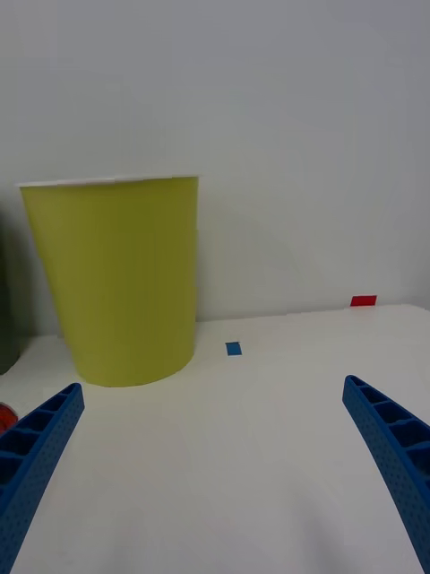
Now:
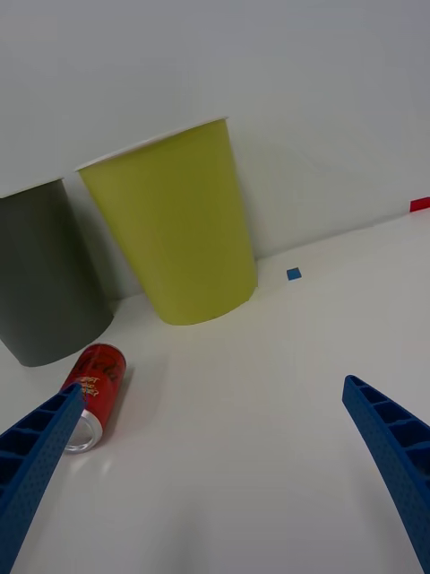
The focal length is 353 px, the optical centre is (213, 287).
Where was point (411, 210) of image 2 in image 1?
[352, 304]
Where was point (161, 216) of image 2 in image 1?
[108, 262]
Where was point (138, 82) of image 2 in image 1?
[113, 115]
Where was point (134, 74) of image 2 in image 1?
[111, 106]
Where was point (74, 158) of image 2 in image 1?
[19, 170]
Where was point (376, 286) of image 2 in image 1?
[318, 380]
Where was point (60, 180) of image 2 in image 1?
out of view
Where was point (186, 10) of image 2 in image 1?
[180, 63]
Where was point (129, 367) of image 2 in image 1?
hidden
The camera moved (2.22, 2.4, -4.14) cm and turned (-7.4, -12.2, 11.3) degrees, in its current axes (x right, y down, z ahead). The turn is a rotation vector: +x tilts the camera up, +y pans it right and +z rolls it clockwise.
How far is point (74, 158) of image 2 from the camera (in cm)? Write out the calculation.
Same point in image 1: (19, 170)
Lens distortion: small
Without the rotation = (19, 170) rotated by (7.4, 12.2, -11.3) degrees = (80, 163)
Parallax in x = 80 - 74 = 6 px, too small to triangulate
Estimated depth ≈ 53.4 cm
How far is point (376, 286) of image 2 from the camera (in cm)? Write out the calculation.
Same point in image 1: (318, 380)
Lens distortion: small
Without the rotation = (318, 380) rotated by (7.4, 12.2, -11.3) degrees = (416, 308)
Parallax in x = 416 - 376 = 40 px
Pixels from centre = 416 - 213 = 203 px
Depth = (focal length * move right - pixels from centre * move ahead) / parallax = (353 * 2.22 - 203 * (-4.14)) / 40 = (783.66 - (-840.42)) / 40 = 1624.08 / 40 = 40.6 cm
